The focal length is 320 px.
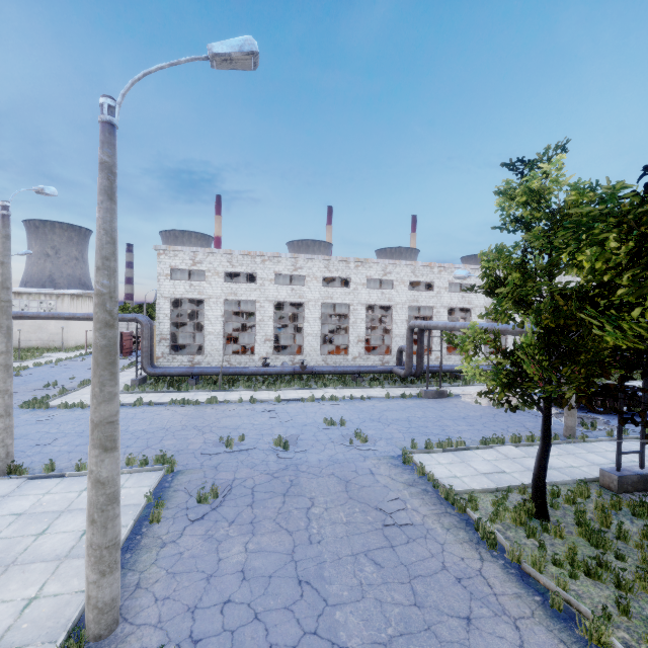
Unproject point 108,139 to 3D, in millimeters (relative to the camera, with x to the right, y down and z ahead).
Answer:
(-3541, -3041, 5332)

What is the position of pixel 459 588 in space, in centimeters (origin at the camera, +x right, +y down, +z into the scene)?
(275, 539, 659)

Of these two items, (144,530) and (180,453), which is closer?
(144,530)

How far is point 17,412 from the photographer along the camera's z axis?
1728 centimetres

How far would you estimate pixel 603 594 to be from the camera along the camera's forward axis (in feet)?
21.4

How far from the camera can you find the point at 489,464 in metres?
12.3

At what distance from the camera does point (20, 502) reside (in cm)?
918

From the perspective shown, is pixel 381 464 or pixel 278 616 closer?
pixel 278 616

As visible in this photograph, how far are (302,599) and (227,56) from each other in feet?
33.0

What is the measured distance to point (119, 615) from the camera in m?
5.84

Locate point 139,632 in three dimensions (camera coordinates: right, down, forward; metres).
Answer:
(-3.15, 5.26, 5.53)

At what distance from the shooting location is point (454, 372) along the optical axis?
29.3 metres

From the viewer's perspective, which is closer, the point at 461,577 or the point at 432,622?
the point at 432,622

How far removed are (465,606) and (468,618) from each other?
235mm

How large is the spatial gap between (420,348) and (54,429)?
22870mm

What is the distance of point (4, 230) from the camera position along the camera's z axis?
34.6 feet

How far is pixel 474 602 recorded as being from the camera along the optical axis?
20.6 ft

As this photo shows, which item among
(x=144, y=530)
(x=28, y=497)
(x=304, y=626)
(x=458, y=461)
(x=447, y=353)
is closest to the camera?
(x=304, y=626)

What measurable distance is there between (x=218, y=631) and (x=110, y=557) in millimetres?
2235

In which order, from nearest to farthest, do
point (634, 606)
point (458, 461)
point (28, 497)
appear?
point (634, 606), point (28, 497), point (458, 461)

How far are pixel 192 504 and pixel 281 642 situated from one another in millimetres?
4835

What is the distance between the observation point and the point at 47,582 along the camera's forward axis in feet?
21.3

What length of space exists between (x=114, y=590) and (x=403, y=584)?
5378mm
